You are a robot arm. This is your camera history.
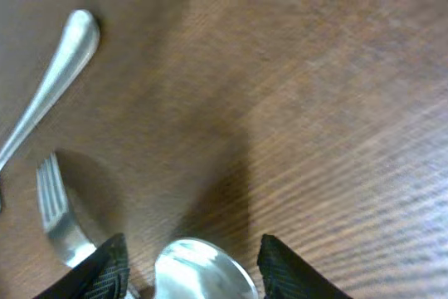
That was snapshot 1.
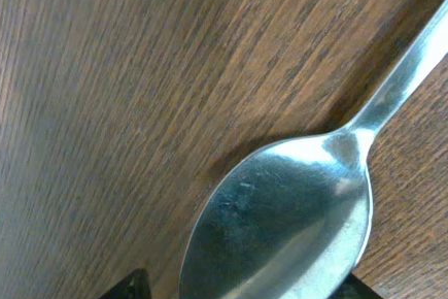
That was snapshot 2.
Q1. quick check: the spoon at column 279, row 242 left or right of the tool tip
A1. right

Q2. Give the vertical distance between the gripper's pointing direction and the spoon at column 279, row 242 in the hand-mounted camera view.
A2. up: 0.6 inches

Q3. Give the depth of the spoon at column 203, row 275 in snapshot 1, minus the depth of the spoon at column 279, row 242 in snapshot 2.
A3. 1.4 inches

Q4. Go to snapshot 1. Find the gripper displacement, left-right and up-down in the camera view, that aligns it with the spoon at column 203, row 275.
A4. right: 0.2 inches and down: 1.3 inches

